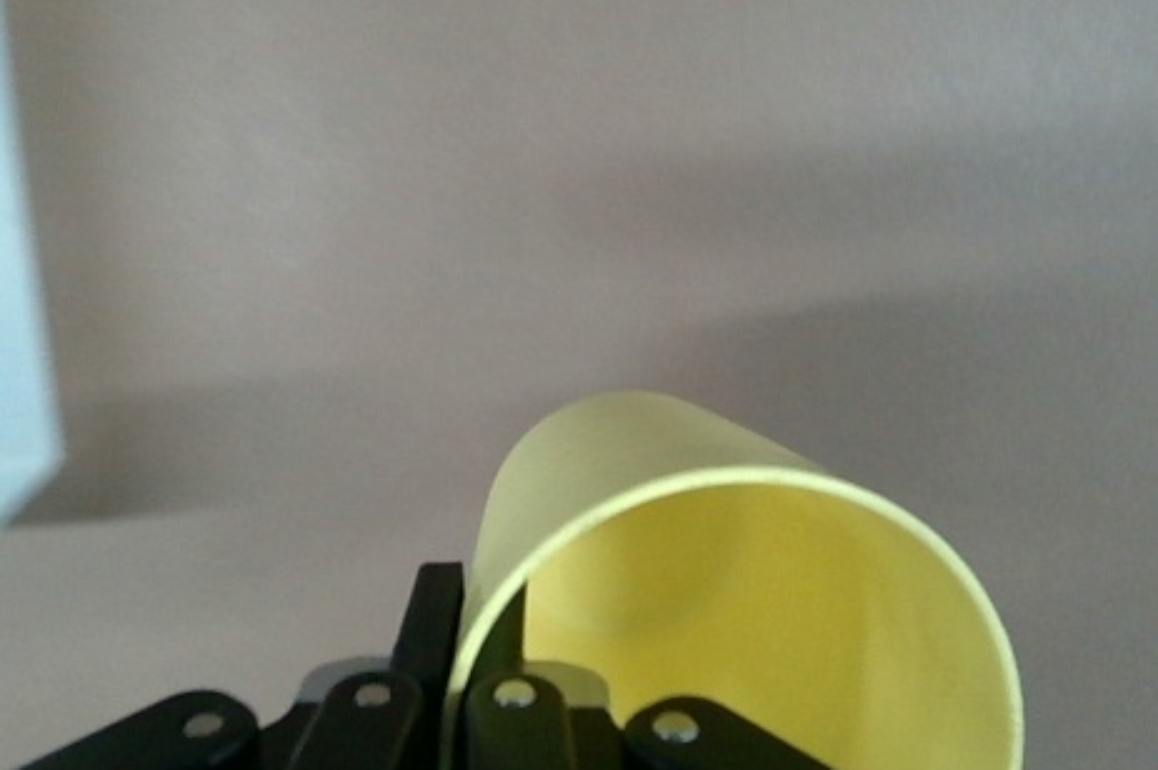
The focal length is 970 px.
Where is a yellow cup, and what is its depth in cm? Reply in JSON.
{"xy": [689, 558], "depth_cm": 22.1}
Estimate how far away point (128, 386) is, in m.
0.326
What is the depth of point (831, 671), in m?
0.177
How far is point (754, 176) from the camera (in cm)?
32.3
